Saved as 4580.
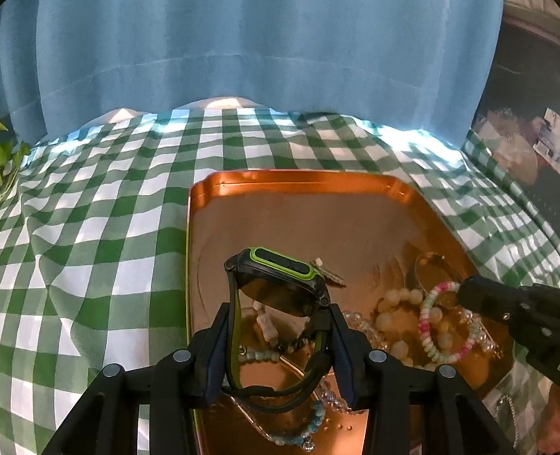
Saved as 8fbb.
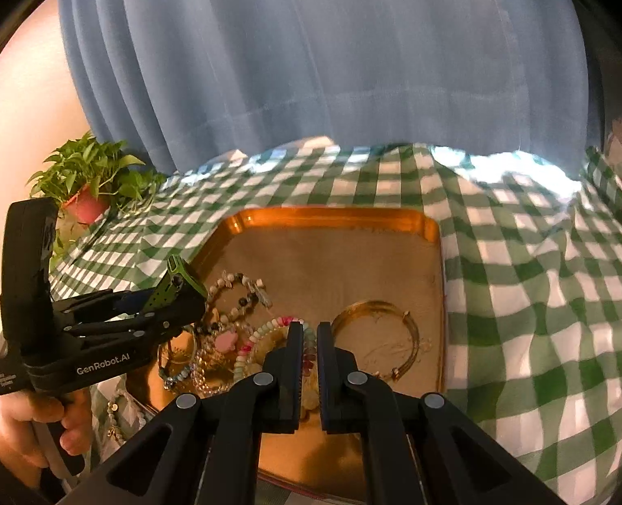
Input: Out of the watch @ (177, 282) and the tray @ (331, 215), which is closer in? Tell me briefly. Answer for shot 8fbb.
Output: Looks like the watch.
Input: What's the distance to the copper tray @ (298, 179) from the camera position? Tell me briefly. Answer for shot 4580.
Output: 24.9cm, roughly.
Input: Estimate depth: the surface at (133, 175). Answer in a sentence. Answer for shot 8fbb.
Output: It's about 51.9cm away.
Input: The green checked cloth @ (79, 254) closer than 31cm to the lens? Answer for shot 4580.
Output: yes
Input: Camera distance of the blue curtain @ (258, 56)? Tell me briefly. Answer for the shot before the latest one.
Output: 31.9cm.
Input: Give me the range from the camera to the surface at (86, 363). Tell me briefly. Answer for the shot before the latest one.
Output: 9.7cm.
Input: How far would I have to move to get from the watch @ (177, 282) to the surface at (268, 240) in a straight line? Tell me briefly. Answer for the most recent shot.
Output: Roughly 13.2cm.
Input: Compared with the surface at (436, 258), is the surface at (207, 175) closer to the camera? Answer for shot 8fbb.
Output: no
